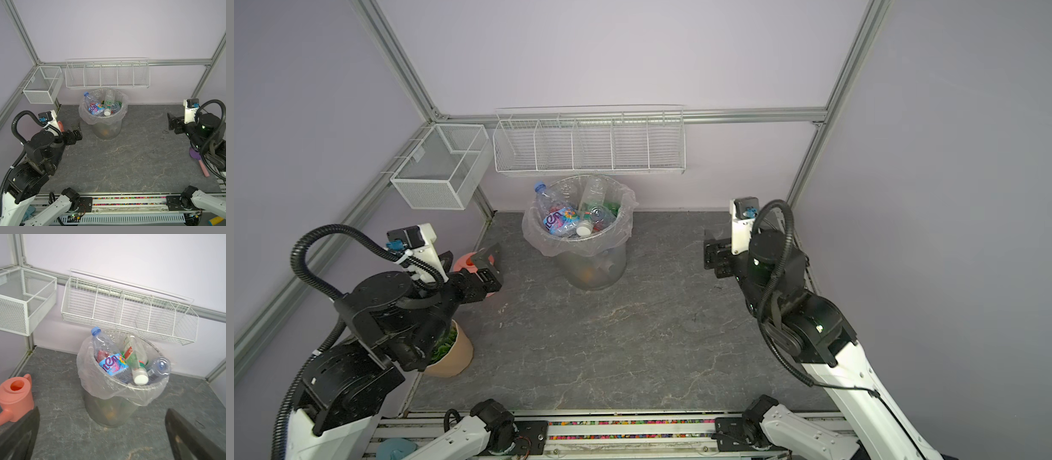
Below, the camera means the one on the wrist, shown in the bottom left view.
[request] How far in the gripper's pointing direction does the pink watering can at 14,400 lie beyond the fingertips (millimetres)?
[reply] ~220 millimetres
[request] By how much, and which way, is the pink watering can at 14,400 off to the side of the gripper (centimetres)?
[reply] left 25.7 centimetres
